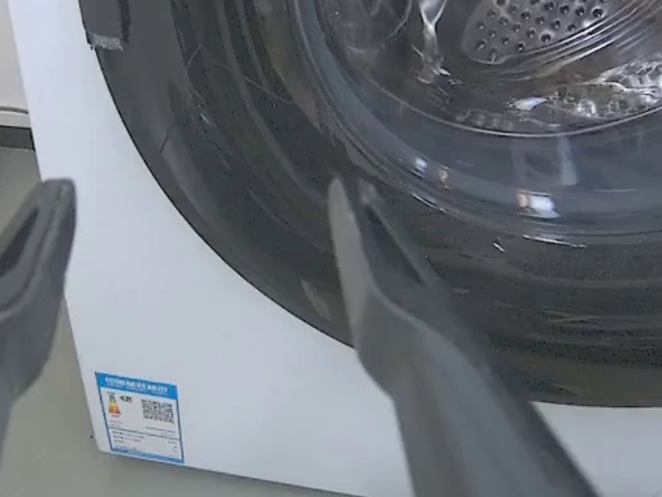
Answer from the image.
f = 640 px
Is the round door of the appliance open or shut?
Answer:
The round door is shut.
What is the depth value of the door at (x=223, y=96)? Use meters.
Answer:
about 0.313 m
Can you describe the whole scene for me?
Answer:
A white front-loading washing machine with a large, dark-rimmed round door fills most of the view, standing on a grey floor. Two dark gripper fingers reach in from the bottom and left of the picture. A blue and white label is stuck near the machine's lower left corner.
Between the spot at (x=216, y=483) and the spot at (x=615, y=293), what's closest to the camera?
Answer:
the spot at (x=615, y=293)
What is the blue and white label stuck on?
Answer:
The label is stuck on the white front of the washing machine, near its lower left corner.
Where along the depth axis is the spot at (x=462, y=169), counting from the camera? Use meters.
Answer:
about 0.387 m
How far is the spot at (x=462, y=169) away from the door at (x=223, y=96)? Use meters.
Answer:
about 0.152 m
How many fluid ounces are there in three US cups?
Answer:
Three US cups hold 24 US fluid ounces.
